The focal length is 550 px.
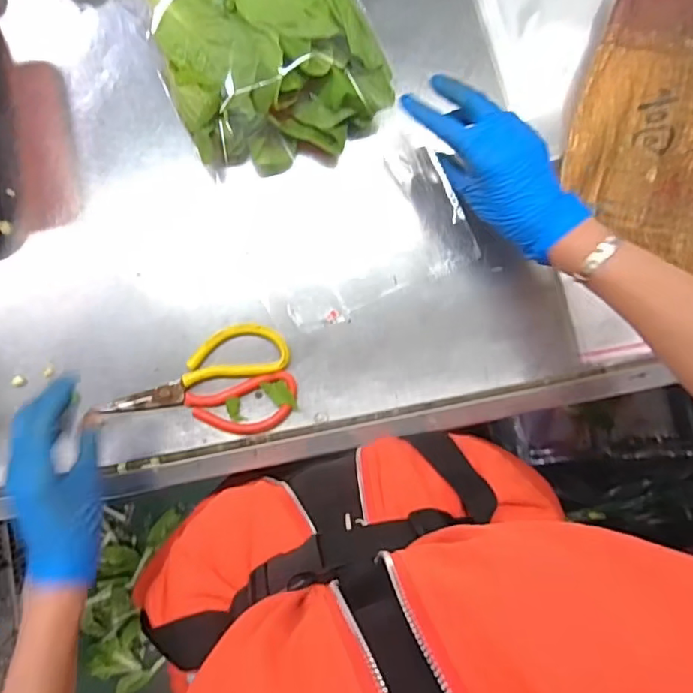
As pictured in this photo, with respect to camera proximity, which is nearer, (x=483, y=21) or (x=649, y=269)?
(x=649, y=269)

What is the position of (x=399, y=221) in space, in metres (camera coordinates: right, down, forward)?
(0.050, -0.127, 0.548)

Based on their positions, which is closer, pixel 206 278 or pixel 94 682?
pixel 206 278

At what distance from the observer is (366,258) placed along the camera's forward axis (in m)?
0.535

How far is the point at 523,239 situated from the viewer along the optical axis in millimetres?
463

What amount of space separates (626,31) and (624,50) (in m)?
0.019

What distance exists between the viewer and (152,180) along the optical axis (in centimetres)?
51.1

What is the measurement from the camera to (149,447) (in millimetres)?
511

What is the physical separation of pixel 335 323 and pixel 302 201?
132mm

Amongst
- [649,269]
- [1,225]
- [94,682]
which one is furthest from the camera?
[94,682]

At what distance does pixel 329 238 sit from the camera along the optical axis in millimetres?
540

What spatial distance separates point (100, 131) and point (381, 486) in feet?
1.381

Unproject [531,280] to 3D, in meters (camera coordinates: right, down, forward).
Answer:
(0.170, -0.066, 0.542)

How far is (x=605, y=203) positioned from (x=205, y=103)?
374 mm

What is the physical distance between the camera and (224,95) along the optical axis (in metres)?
0.441

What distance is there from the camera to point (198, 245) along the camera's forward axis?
0.520 m

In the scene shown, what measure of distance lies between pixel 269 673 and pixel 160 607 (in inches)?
8.64

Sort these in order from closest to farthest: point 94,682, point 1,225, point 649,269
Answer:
point 649,269, point 1,225, point 94,682

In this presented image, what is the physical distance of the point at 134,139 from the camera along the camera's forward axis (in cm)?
50.6

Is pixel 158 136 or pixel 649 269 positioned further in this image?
pixel 158 136

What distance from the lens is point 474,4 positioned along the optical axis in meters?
0.538

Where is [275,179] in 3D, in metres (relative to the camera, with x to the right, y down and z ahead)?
(-0.074, -0.172, 0.541)

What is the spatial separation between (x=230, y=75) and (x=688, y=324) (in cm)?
39.4
